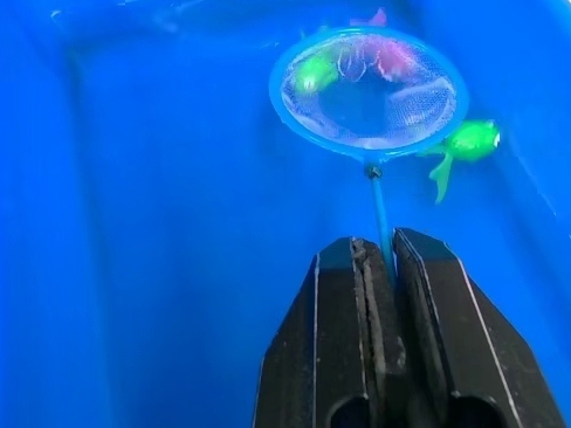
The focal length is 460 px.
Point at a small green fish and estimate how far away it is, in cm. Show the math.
Pixel: (317, 71)
Edge pixels: (305, 60), (323, 88)
Apparent span = √((323 - 305)² + (88 - 60)²) = 33 px
Physical span ≈ 1.2 cm
Distance from the camera = focal length × physical span / apparent span = 460 × 1.2 / 33 = 16.7 cm
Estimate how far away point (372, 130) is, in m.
0.163
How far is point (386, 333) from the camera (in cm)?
6.5
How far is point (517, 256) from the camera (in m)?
0.170
